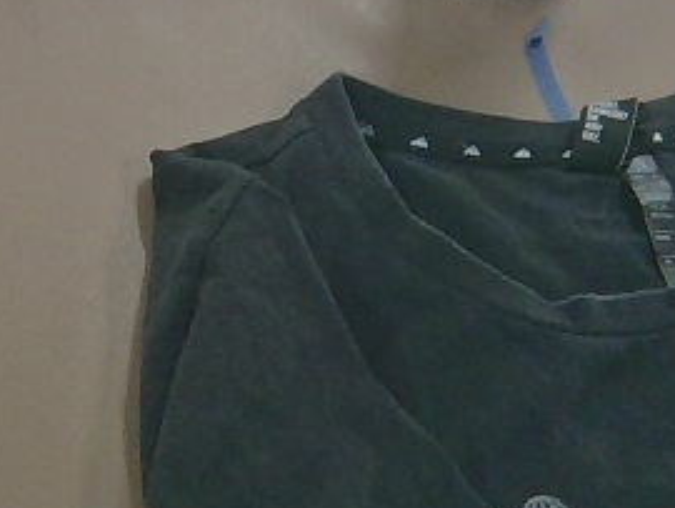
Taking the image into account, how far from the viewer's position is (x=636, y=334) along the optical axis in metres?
0.414

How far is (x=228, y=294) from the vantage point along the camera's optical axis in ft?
1.127

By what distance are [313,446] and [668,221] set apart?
186 mm

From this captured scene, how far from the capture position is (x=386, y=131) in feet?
1.466

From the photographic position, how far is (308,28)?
1.552 ft

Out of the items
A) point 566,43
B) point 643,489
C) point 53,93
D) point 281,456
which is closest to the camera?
point 281,456

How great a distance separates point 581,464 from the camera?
379mm

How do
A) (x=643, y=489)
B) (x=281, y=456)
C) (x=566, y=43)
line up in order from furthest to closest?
1. (x=566, y=43)
2. (x=643, y=489)
3. (x=281, y=456)

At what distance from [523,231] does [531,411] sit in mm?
77

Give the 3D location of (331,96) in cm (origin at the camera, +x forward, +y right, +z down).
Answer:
(43.2, -0.3, -5.7)

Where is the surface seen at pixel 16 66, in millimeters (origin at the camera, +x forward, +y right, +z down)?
(422, -116, -67)

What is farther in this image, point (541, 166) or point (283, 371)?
point (541, 166)

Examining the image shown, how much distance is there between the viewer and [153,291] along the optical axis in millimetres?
366

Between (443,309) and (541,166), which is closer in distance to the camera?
(443,309)

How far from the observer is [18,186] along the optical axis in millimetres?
391

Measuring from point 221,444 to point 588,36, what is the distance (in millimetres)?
275

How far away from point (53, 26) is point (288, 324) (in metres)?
0.163

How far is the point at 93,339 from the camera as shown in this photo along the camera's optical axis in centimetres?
36.4

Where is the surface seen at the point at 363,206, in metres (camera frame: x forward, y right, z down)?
(0.414, 0.009, -0.016)

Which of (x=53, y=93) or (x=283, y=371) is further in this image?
(x=53, y=93)

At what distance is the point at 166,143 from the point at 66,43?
57mm

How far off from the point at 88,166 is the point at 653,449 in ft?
0.704

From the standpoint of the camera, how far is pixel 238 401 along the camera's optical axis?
0.335 metres
